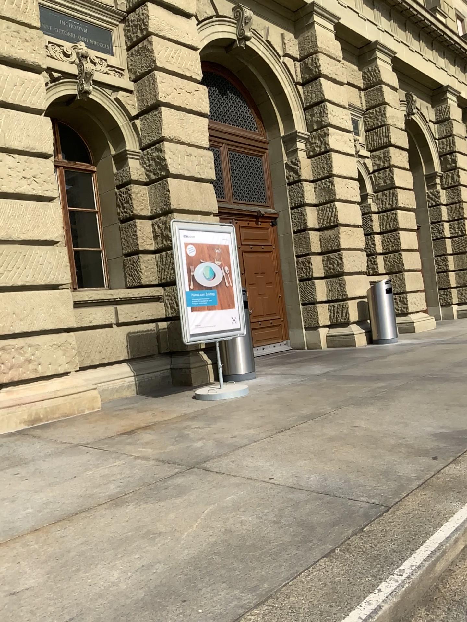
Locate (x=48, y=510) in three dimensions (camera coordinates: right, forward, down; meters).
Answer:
(-0.99, 2.81, 1.12)

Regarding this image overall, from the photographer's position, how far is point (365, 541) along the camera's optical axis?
209 centimetres

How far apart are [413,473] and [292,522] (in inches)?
32.9

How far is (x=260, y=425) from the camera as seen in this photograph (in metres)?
4.17

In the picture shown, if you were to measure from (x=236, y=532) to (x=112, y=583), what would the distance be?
58 centimetres

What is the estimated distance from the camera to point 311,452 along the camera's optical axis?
11.0ft

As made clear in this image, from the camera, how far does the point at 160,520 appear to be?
2523 millimetres

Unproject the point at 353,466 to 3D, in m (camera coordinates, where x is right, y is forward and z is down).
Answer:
(0.70, 3.02, 0.94)

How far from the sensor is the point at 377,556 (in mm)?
1966

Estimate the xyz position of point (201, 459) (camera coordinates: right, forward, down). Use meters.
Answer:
(-0.20, 3.41, 1.02)

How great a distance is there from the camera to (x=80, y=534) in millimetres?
2463

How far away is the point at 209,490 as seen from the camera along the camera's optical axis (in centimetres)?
284

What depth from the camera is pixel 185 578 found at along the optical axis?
6.45 ft

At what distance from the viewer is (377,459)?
10.2 feet
